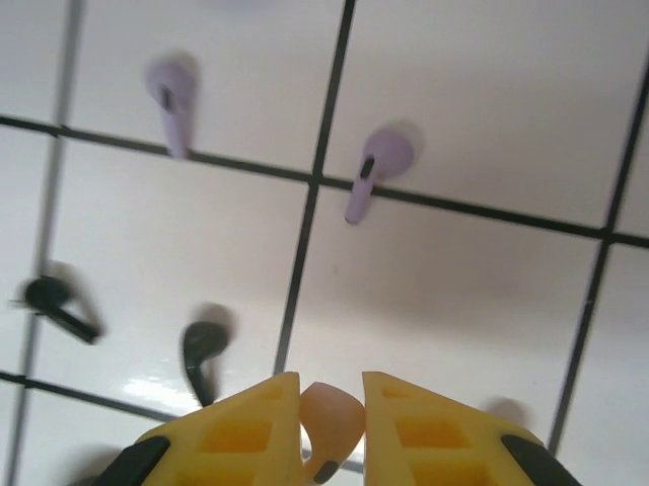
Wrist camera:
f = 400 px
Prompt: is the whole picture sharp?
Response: no, it's rather soft, and things towards the edges look quite blurry.

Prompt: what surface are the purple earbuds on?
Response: they're on white tiles with dark grout lines.

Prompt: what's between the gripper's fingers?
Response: a pinkish-beige earbud is between the yellow fingers.

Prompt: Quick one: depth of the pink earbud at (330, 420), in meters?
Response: 0.092 meters

